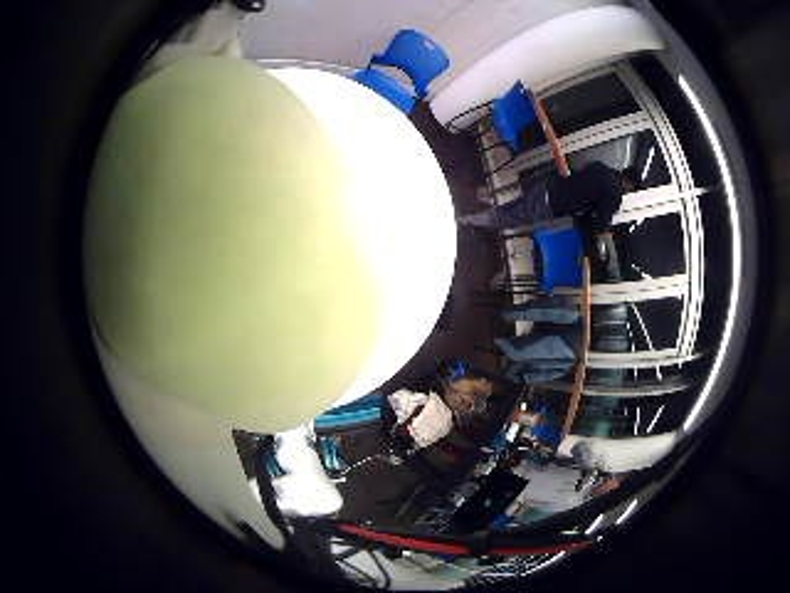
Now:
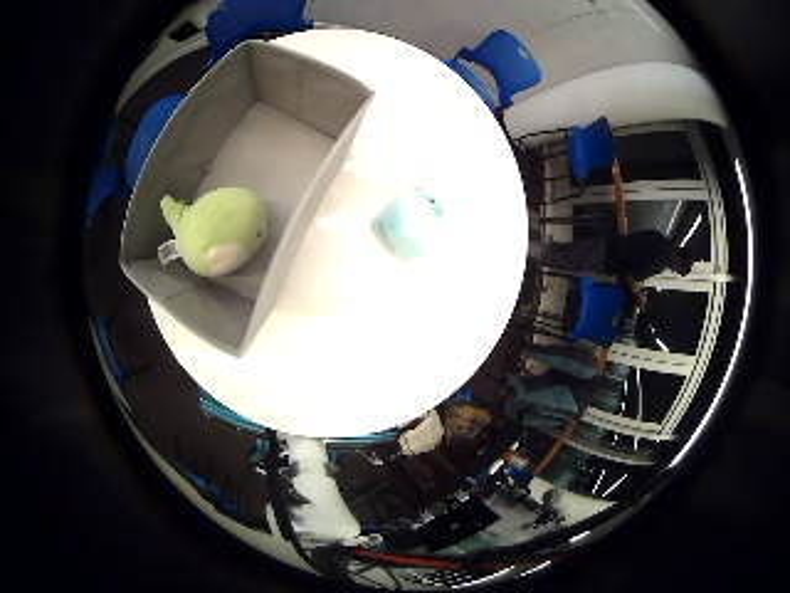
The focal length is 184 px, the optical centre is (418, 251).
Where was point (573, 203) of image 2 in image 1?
[520, 169]
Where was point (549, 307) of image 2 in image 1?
[520, 269]
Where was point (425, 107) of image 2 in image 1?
[328, 116]
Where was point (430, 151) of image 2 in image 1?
[336, 148]
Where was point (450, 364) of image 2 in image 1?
[402, 320]
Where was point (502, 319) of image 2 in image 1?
[445, 274]
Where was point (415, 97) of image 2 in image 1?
[319, 111]
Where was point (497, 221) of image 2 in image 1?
[412, 189]
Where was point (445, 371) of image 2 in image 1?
[399, 328]
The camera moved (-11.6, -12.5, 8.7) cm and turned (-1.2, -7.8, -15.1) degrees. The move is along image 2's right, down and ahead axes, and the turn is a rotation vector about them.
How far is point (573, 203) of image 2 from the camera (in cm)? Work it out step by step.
Match in image 1: (520, 169)
Lens distortion: too large to triangulate
Depth by eye ≈ 206.3 cm
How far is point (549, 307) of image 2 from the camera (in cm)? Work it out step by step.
Match in image 1: (520, 269)
Lens distortion: too large to triangulate
Depth by eye ≈ 212.5 cm
